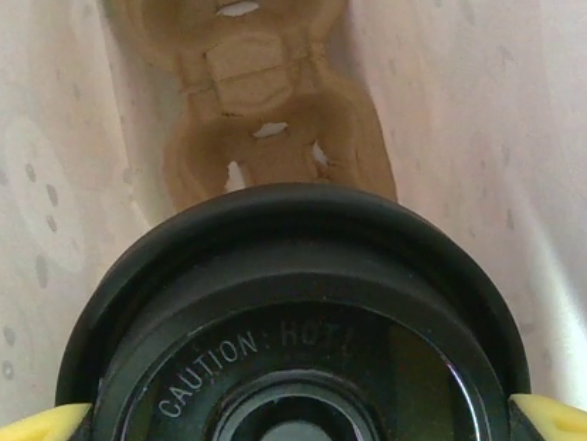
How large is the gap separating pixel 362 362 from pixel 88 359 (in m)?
0.045

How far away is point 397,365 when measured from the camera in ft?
0.274

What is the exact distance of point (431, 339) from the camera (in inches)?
3.16

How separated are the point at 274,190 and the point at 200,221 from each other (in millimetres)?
13

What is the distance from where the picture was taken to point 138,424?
0.268ft

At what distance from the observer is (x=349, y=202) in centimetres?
8.9

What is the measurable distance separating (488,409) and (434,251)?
0.084 feet

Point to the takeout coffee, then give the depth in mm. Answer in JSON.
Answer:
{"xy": [294, 383], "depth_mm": 81}

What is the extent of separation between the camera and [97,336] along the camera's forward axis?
90 millimetres

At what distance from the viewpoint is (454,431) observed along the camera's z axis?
8.5cm

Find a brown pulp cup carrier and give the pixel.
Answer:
[244,29]

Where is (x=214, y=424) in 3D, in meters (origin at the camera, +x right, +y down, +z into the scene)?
(-0.012, 0.030, 0.081)

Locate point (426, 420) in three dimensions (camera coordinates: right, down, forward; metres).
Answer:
(0.020, 0.031, 0.085)

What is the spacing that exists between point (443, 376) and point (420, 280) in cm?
1.5

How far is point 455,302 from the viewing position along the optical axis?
0.094m

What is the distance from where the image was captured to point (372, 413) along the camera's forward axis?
0.083 metres
